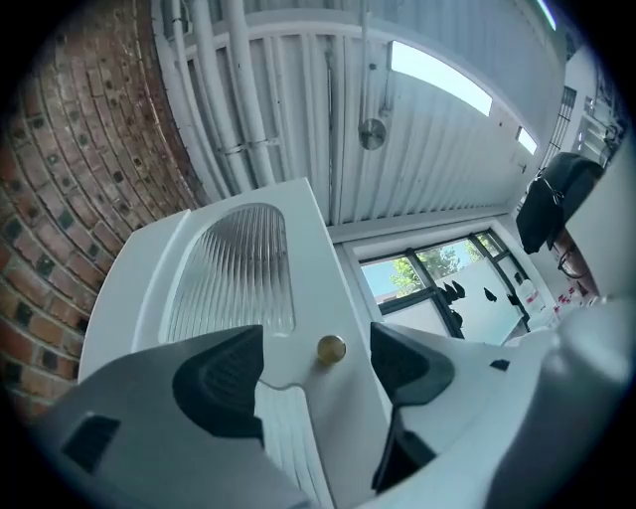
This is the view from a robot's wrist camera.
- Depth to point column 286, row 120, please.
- 94.2 cm
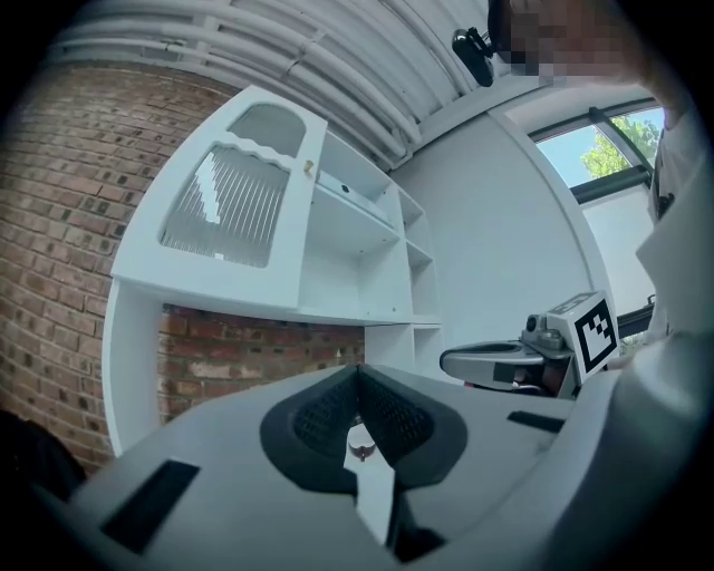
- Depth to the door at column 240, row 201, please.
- 26.1 cm
